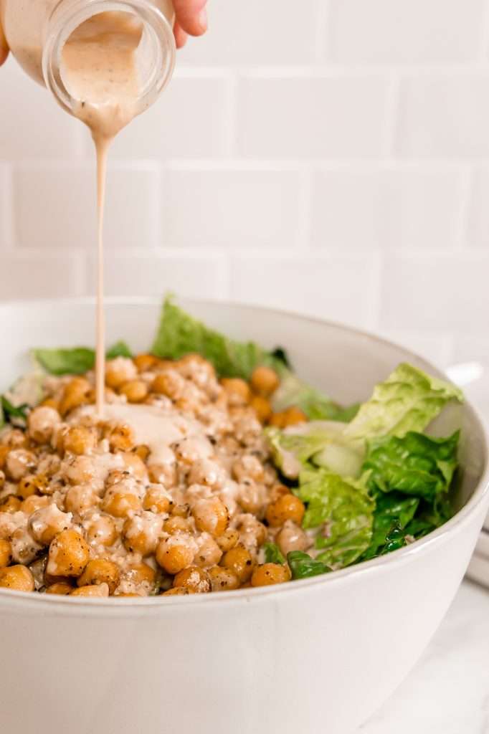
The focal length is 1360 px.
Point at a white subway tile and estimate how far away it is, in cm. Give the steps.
Location: (386, 208)
Edge pixels: (312, 209), (459, 205)
Span in pixels = √((459 - 312)² + (209 - 205)²) = 147 px
True span ≈ 15.0 cm
Distance = focal length · true span / span in pixels = 1360 · 15.0 / 147 = 138.8 cm
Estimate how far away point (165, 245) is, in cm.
139.2
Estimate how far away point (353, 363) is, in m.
1.216
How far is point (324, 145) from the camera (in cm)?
135.7
